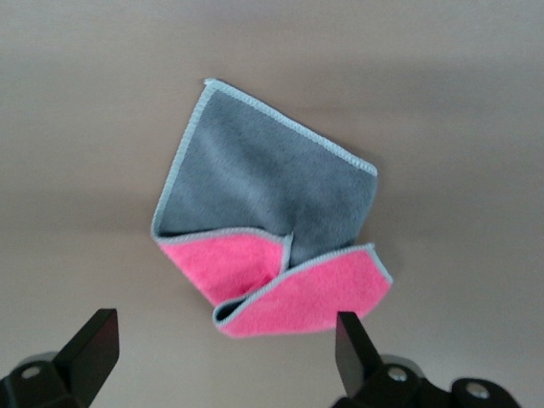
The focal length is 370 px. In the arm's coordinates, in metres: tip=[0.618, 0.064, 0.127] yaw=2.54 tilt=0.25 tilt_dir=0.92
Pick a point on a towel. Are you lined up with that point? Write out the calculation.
Towel: pixel (264, 206)
Where the gripper would land: (240, 204)
Error right in the picture ≈ 0.017 m
Error up in the picture ≈ 0.000 m
Picture right, in the arm's axes = (cos(yaw), sin(yaw)) = (cos(2.54), sin(2.54)) = (-0.824, 0.566)
Picture up, in the arm's axes = (-sin(yaw), cos(yaw)) = (-0.566, -0.824)
Move = error right × picture right + error up × picture up = 0.017 × (-0.824, 0.566) + 0.000 × (-0.566, -0.824) = (-0.014, 0.010) m
New position = tip + move = (0.618, 0.064) + (-0.014, 0.010) = (0.604, 0.074) m
Length of the move = √((-0.014)² + 0.010²) = 0.017 m
Lined up (within 0.02 m)? 0.017 < 0.02, so yes
